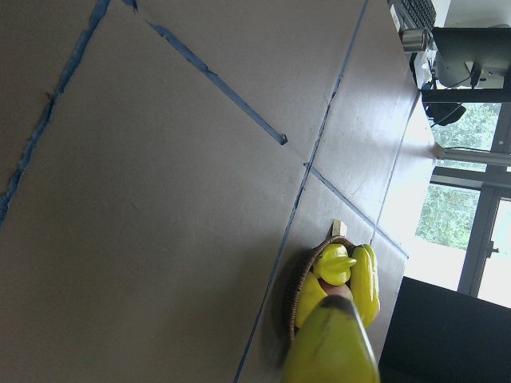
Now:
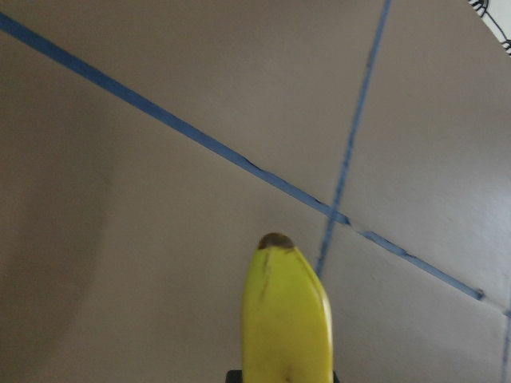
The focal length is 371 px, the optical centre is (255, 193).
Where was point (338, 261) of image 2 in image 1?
[118, 46]
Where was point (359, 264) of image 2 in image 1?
[147, 60]
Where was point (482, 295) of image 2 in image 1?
[285, 141]
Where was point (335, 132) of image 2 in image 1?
out of view
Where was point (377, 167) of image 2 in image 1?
out of view
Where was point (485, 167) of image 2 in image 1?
[306, 13]
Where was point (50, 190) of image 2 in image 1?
out of view
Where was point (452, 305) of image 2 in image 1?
[253, 140]
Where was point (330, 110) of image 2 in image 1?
out of view
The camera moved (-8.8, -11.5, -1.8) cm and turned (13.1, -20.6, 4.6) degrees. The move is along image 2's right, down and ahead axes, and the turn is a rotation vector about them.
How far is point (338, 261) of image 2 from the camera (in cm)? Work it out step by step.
Match in image 1: (118, 46)
Lens distortion: small
Corrected for the turn = (118, 46) rotated by (-13.1, 20.6, -4.6) degrees = (254, 149)
Parallax in y = 149 - 261 = -112 px
Pixels from centre = 149 - 193 = -44 px
Depth = (focal length * move down - pixels from centre * move ahead) / parallax = (371 * (-11.5) - (-44) * (-1.8)) / (-112) = (-4266.5 - 79.2) / (-112) = -4345.7 / (-112) = 38.8 cm
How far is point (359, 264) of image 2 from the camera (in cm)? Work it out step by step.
Match in image 1: (147, 60)
Lens distortion: small
Corrected for the turn = (147, 60) rotated by (-13.1, 20.6, -4.6) degrees = (280, 157)
Parallax in y = 157 - 264 = -107 px
Pixels from centre = 157 - 193 = -36 px
Depth = (focal length * move down - pixels from centre * move ahead) / parallax = (371 * (-11.5) - (-36) * (-1.8)) / (-107) = (-4266.5 - 64.8) / (-107) = -4331.3 / (-107) = 40.5 cm
